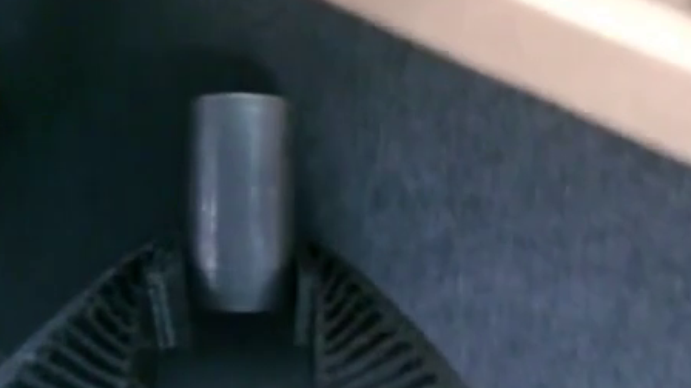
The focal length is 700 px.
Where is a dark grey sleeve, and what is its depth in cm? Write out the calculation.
Location: (239, 196)
Endpoints: (240, 93), (240, 313)
Size in the image = 313 - 93 = 220 px
Real size ~ 3.8 cm
Distance from the camera = focal length * real size / size in the image = 700 * 3.8 / 220 = 12.1 cm
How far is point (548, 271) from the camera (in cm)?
13.5
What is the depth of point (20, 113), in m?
0.15
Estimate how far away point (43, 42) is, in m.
0.15
